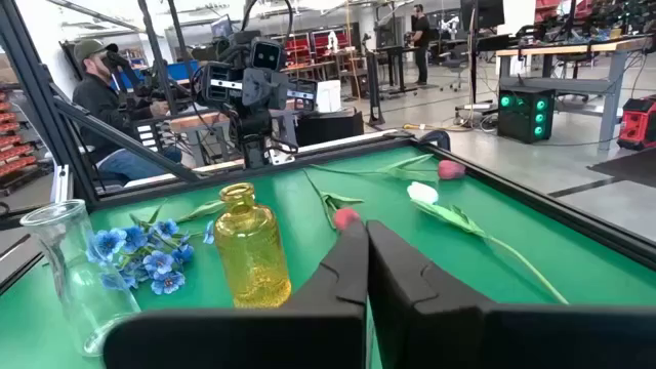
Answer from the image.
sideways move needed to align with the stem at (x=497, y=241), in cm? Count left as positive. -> -19
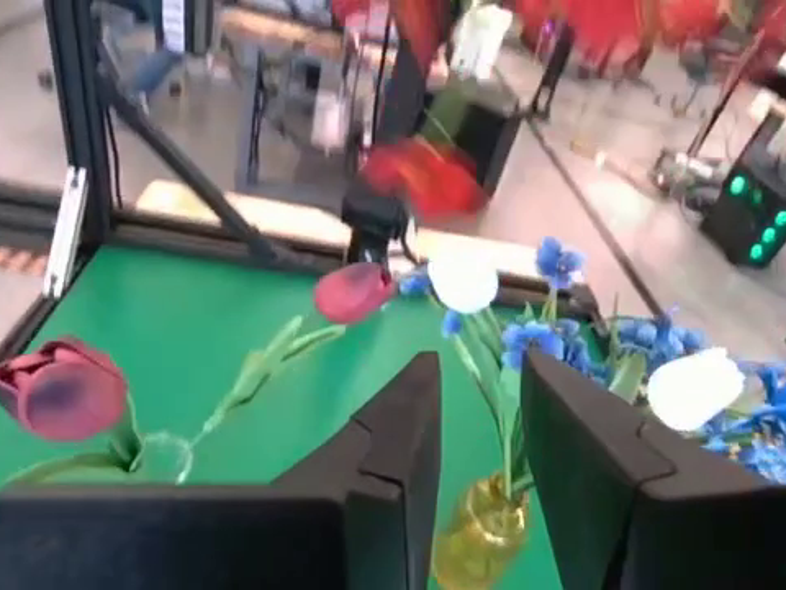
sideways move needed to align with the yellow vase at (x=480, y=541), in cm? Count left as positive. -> -4
